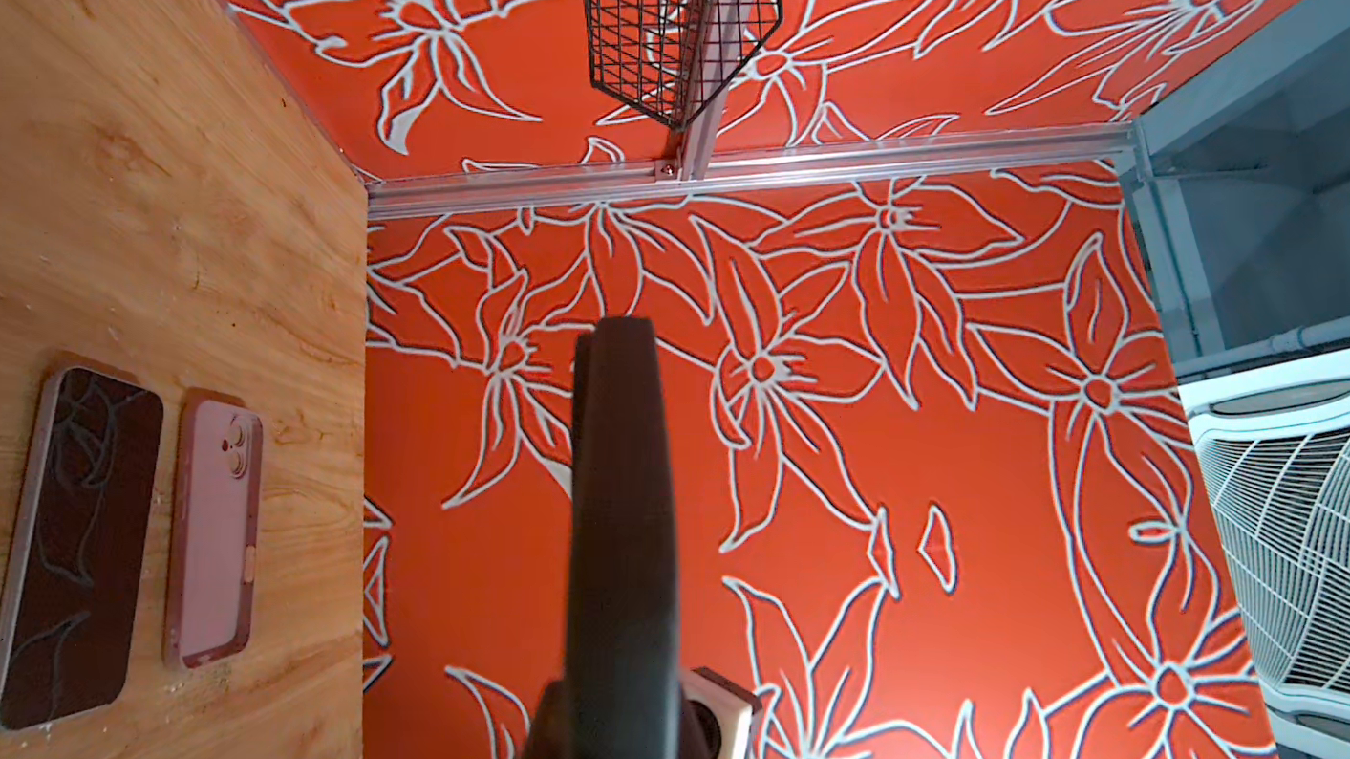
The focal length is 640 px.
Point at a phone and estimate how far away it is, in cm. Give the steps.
Pixel: (89, 479)
Edge pixels: (12, 542), (141, 566)
Apparent size = √((141 - 12)² + (566 - 542)²) = 131 px
Real size ≈ 6.5 cm
Distance from the camera = focal length · real size / apparent size = 640 · 6.5 / 131 = 31.8 cm
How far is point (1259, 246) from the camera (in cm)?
231.3
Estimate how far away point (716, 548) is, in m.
0.726
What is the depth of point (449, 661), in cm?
71.1
